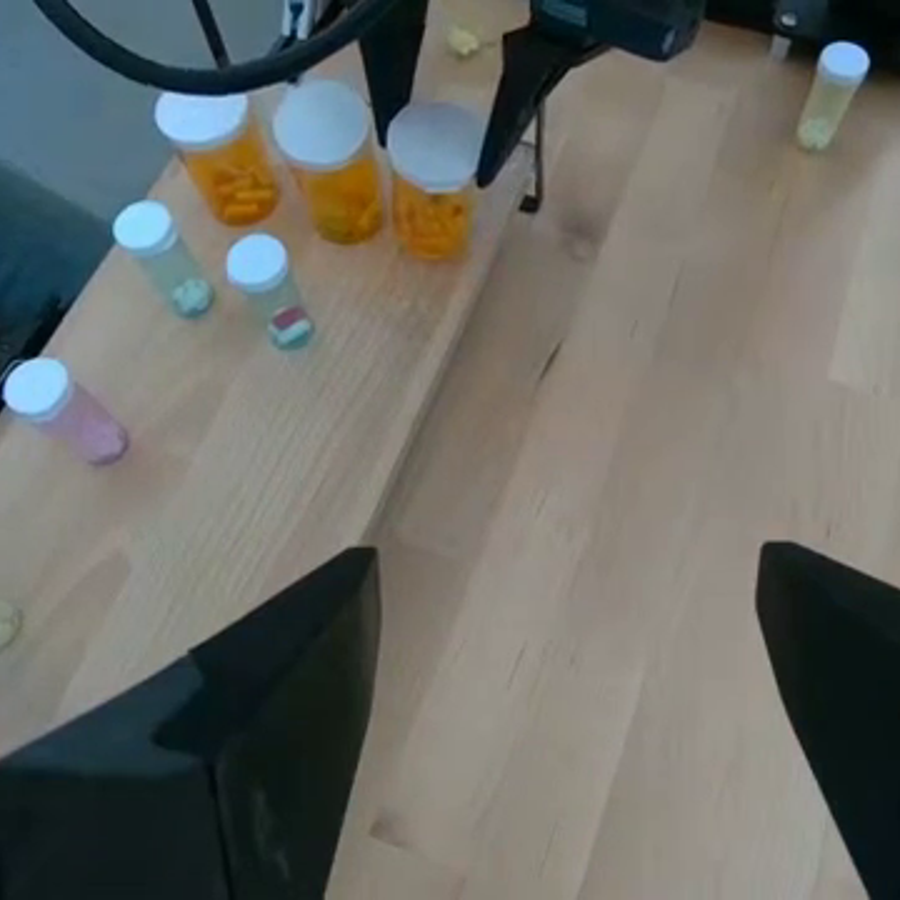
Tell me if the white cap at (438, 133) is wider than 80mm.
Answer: No
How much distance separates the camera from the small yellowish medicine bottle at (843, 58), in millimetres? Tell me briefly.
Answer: Depth: 451mm.
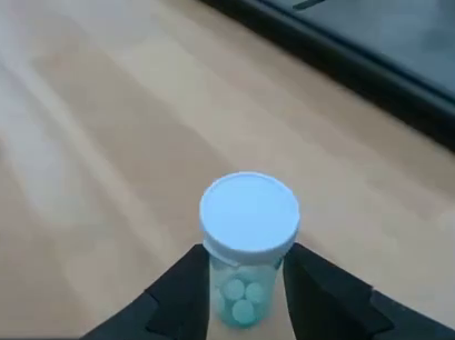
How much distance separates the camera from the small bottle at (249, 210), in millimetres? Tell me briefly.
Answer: Depth: 95mm.
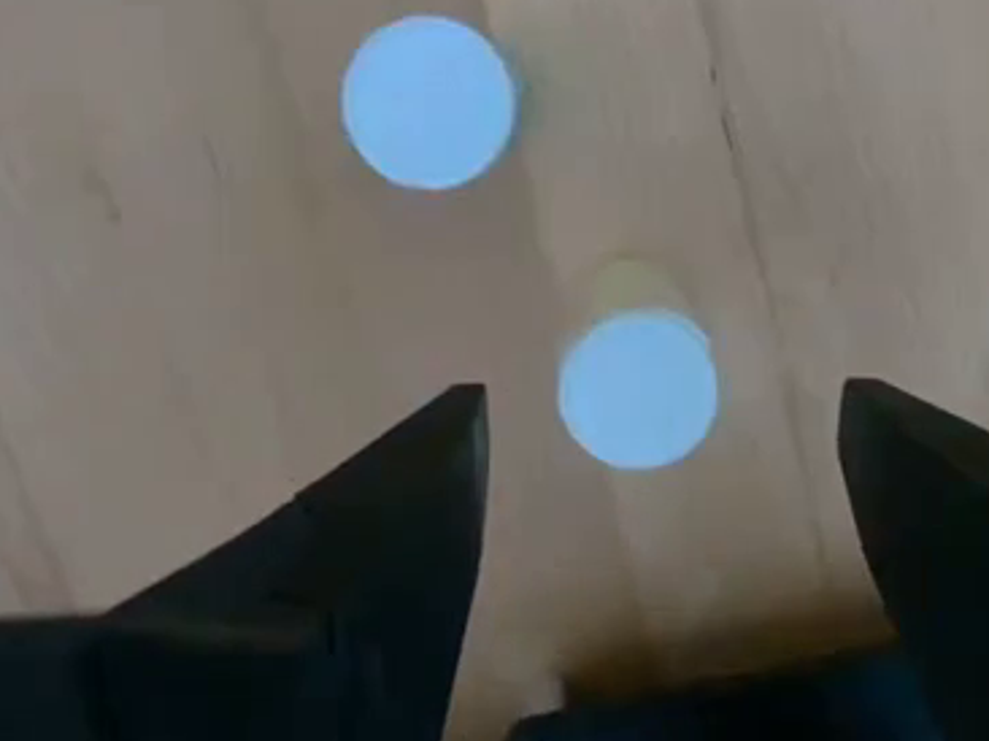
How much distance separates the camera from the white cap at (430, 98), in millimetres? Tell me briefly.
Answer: Depth: 130mm.
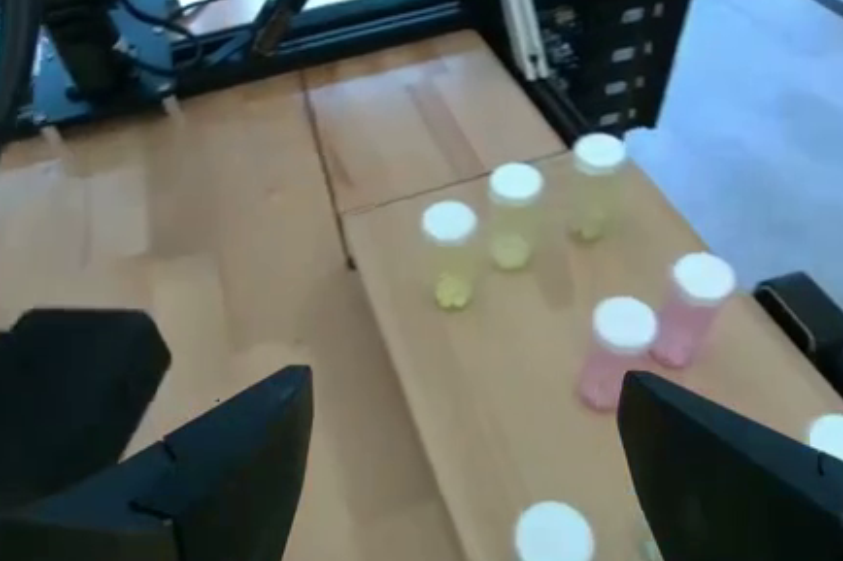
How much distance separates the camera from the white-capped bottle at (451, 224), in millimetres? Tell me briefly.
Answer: Depth: 310mm.
